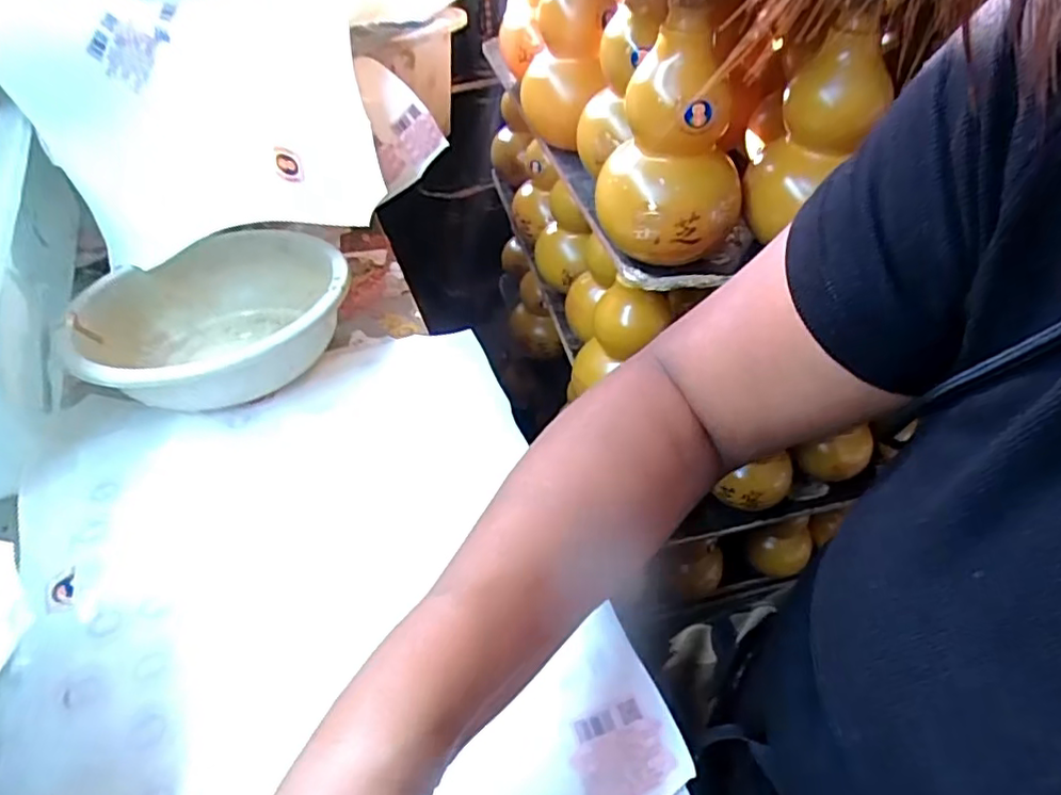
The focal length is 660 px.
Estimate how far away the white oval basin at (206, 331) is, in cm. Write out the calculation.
Edge pixels: (68, 371), (349, 278)
Actual size: about 22.6 cm
Apparent size = sqrt((349 - 68)^2 + (371 - 278)^2) = 296 px
Depth = focal length * actual size / apparent size = 660 * 22.6 / 296 = 50.4 cm
